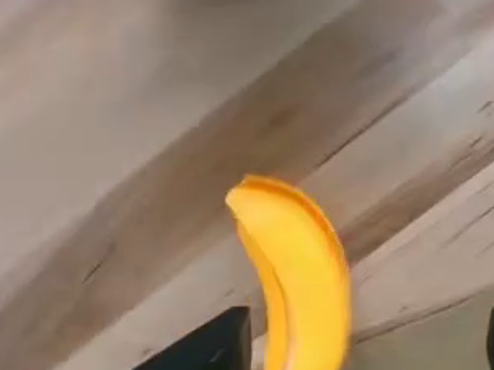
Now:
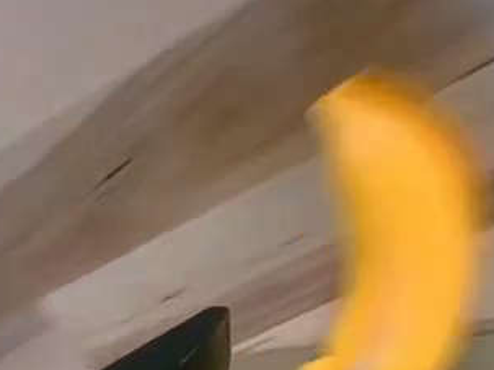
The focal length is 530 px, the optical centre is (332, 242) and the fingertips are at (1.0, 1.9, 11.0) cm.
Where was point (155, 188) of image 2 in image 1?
[126, 275]
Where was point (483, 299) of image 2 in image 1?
[361, 315]
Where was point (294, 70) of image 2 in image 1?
[209, 179]
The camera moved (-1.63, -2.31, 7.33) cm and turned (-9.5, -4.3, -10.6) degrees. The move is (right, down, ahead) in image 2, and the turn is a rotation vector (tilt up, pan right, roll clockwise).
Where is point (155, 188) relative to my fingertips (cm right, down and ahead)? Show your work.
In image 1: (126, 275)
Lens distortion: small
Corrected for the turn = (126, 275) rotated by (9.5, 4.3, 10.6) degrees = (174, 153)
Disparity in y = 153 − 188 = -35 px
Pixels from centre = 153 − 242 = -89 px
Depth = (focal length × move down − pixels from centre × move ahead) / disparity = (530 × (-2.31) − (-89) × 7.33) / (-35) = (-1224.3 − (-652.37)) / (-35) = -571.93 / (-35) = 16.3 cm
Right of the camera = (x − centre x) × depth / focal length = (155 − 332) × 16.3 / 530 = -5.4 cm
Down from the camera = (y − centre y) × depth / focal length = (188 − 242) × 16.3 / 530 = -1.7 cm
From the fingertips = (right, down, depth) − fingertips = (-5.4, -1.7, 16.3) − (1.0, 1.9, 11.0) = (-6.4, -3.6, 5.3) cm
Between the fingers? no
